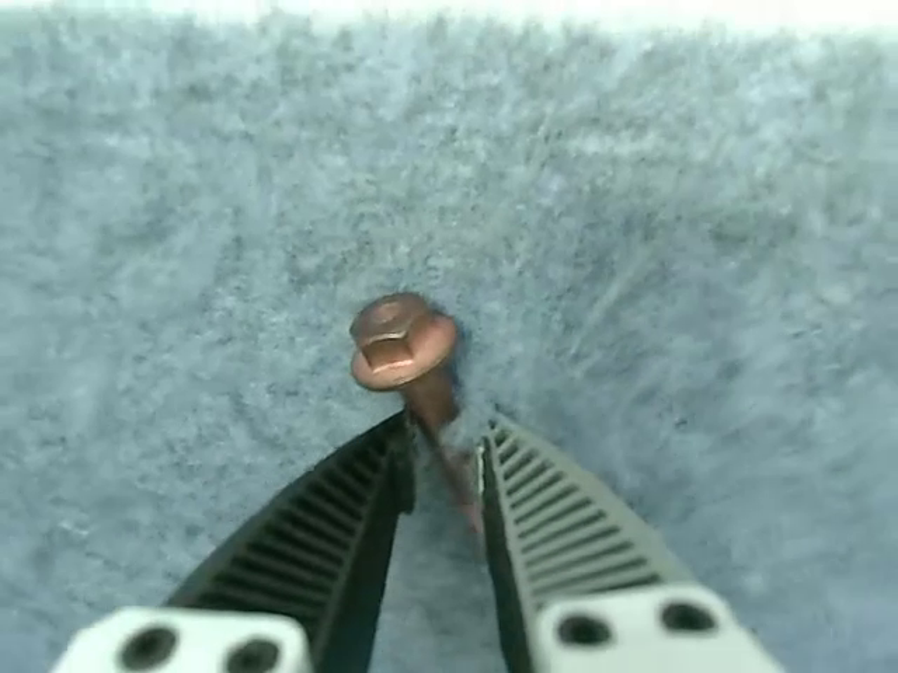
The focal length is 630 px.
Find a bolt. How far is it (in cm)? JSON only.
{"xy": [403, 340], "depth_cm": 11.0}
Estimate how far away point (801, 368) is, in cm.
12.0
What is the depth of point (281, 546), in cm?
9.1
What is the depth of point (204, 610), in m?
0.077
